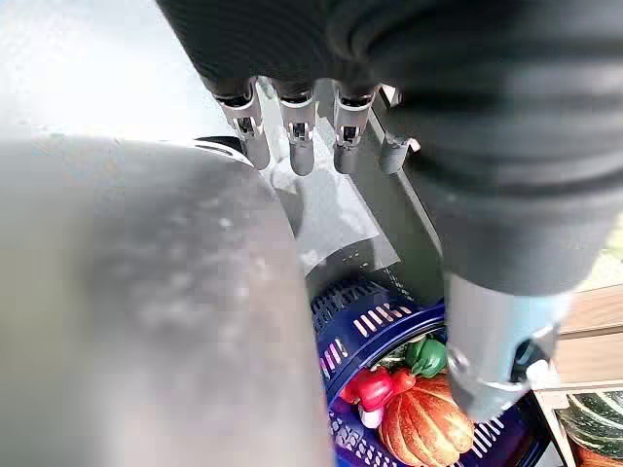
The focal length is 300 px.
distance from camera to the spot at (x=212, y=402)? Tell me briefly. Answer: The z-distance from the camera to the spot at (x=212, y=402) is 7.5cm.
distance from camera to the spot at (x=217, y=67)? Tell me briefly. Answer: The z-distance from the camera to the spot at (x=217, y=67) is 8.0cm.
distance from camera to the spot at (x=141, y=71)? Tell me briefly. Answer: The z-distance from the camera to the spot at (x=141, y=71) is 12.5cm.
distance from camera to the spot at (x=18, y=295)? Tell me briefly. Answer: The z-distance from the camera to the spot at (x=18, y=295) is 7.5cm.
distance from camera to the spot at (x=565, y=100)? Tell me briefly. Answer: The z-distance from the camera to the spot at (x=565, y=100) is 4.2cm.
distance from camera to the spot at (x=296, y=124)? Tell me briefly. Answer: The z-distance from the camera to the spot at (x=296, y=124) is 14.4cm.
